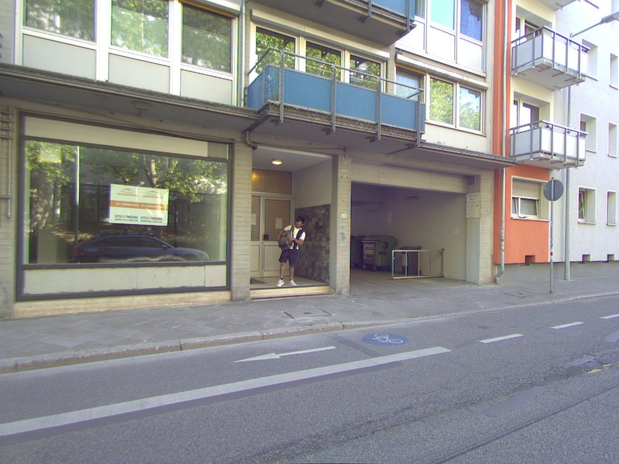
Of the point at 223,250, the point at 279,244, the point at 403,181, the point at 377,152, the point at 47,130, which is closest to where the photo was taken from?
the point at 47,130

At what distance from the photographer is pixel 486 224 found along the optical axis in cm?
1191

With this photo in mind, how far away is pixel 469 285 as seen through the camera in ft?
35.7

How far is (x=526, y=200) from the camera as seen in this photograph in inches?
539

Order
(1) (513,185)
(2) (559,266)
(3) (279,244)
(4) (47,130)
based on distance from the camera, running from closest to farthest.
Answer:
(4) (47,130) → (3) (279,244) → (1) (513,185) → (2) (559,266)

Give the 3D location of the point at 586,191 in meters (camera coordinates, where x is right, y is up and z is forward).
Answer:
(11.18, 1.55, 14.66)

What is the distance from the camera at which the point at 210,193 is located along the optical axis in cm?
951

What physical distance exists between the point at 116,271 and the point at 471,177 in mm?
10267

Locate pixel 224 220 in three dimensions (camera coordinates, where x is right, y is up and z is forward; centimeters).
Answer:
(-181, 24, 833)

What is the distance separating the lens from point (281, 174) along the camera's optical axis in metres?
11.8

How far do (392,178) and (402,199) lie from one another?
4640 millimetres

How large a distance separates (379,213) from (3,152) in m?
12.9

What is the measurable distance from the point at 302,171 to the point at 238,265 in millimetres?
3844

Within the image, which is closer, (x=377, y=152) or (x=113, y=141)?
(x=113, y=141)

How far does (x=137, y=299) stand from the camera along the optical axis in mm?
7571

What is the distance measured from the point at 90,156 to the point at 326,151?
523cm

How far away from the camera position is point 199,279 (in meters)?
8.09

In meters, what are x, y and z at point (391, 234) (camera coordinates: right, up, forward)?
(3.40, -0.09, 15.56)

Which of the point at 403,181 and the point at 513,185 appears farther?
the point at 513,185

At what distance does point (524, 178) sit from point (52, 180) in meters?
15.0

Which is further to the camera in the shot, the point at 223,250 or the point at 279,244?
the point at 279,244

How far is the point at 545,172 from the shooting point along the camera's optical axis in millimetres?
13059

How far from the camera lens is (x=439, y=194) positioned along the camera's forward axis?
13427mm
